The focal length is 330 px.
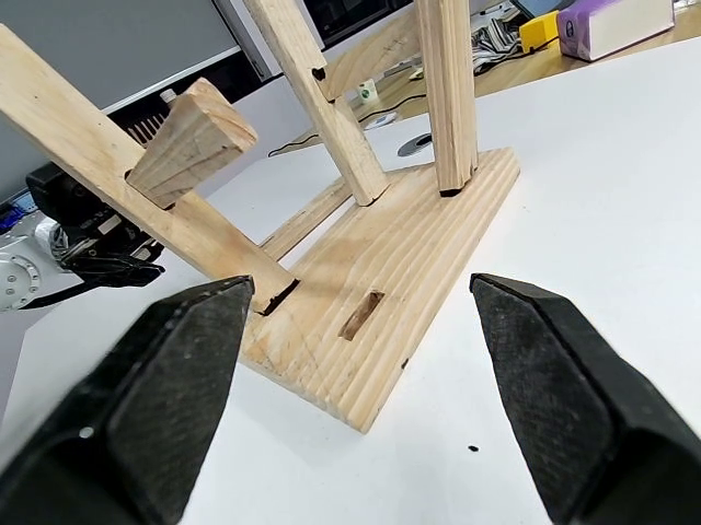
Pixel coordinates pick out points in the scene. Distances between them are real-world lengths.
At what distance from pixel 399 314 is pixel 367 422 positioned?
0.058 metres

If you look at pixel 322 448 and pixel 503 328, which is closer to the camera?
pixel 503 328

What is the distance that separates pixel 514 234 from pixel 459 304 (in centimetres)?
6.7

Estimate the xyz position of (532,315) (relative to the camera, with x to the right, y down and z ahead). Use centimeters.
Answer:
(3.7, 0.9, 7.0)

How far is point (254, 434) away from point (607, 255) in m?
0.222

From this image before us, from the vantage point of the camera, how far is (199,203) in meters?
0.222

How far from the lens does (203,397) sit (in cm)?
7.2

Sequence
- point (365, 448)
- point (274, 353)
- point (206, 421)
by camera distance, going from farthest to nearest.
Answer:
point (274, 353) > point (365, 448) > point (206, 421)

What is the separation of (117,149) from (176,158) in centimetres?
6.7

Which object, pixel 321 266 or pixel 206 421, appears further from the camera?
pixel 321 266

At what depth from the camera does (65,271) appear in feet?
1.034

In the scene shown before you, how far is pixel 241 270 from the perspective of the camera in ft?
0.770

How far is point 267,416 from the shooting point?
20.5cm

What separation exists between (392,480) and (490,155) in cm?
24.3

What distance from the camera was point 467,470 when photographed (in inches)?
5.18

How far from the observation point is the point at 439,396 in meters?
0.161

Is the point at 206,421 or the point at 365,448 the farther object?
the point at 365,448

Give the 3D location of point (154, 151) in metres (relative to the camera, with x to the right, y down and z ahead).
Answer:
(-0.099, -0.061, 0.164)

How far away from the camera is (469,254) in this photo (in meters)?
0.223

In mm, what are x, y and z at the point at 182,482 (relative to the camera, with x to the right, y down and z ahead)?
(-34, 41, 65)

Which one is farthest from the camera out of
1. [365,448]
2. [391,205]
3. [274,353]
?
[391,205]

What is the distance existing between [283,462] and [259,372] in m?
0.077

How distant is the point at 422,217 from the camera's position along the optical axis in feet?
0.820
